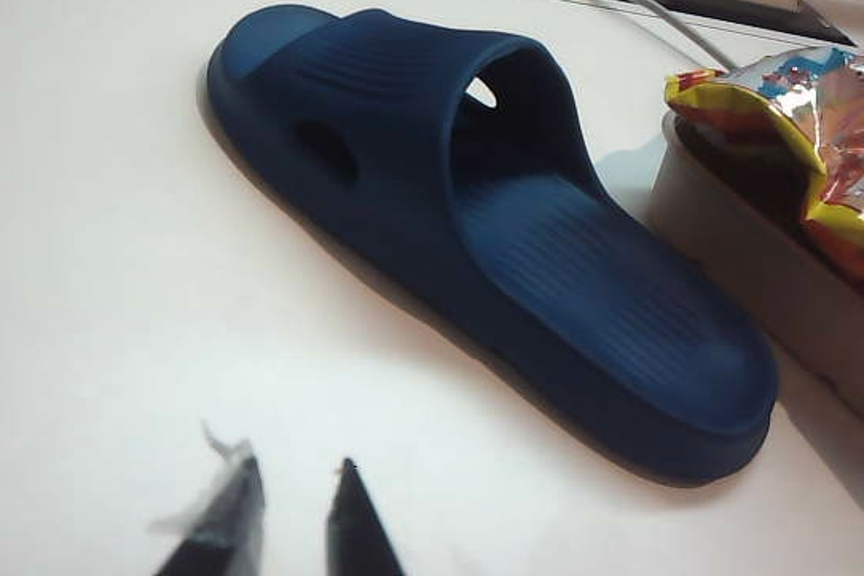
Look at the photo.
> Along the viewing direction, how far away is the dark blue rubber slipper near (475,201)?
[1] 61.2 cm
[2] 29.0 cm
[2]
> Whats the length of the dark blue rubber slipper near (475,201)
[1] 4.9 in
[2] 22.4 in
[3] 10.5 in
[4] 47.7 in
[3]
